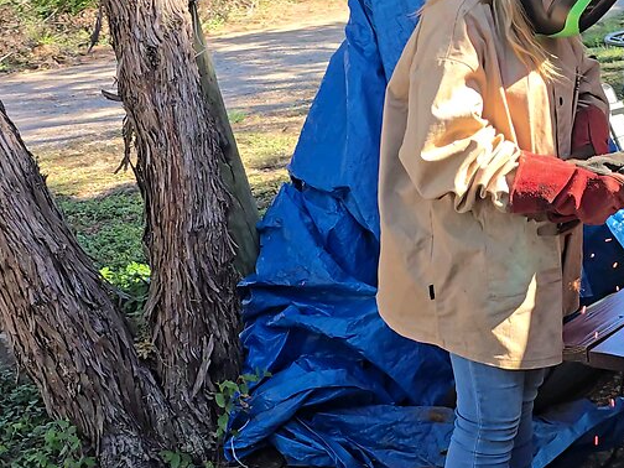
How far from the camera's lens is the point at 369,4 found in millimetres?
4329

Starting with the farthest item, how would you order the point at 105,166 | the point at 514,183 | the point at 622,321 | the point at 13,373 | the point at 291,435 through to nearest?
the point at 105,166 → the point at 13,373 → the point at 291,435 → the point at 622,321 → the point at 514,183

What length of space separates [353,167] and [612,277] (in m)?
1.09

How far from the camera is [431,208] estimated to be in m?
2.87

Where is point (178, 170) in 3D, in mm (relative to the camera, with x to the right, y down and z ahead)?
(-438, -215, 4180)

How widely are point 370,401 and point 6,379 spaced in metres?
1.51

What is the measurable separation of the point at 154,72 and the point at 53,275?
723mm

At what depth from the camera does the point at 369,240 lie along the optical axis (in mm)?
4388

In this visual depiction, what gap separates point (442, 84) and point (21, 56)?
1296 centimetres

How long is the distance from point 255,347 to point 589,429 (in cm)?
120

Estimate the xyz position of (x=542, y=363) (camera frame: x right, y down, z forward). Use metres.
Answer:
(0.55, 0.31, 2.87)

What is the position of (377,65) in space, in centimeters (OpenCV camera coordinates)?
(23, -60, 430)

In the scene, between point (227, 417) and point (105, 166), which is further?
point (105, 166)

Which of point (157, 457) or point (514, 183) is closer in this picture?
point (514, 183)

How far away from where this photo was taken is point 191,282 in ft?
14.0

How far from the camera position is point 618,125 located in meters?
5.93

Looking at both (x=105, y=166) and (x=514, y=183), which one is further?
(x=105, y=166)

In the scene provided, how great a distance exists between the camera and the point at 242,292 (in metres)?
4.45

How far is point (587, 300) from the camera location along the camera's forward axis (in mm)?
4494

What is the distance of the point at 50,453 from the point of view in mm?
4221

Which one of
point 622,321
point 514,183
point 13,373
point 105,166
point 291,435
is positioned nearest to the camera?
point 514,183

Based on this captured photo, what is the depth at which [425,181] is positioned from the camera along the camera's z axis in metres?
2.71

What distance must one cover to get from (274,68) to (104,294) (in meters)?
8.79
